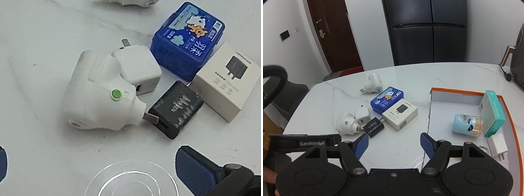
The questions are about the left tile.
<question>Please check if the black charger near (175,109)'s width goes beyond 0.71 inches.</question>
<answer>yes</answer>
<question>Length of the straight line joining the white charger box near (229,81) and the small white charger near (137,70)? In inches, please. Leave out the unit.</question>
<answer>3.9</answer>
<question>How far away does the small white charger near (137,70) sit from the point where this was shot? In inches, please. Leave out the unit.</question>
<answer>10.2</answer>
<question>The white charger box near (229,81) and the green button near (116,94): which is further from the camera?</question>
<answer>white charger box</answer>
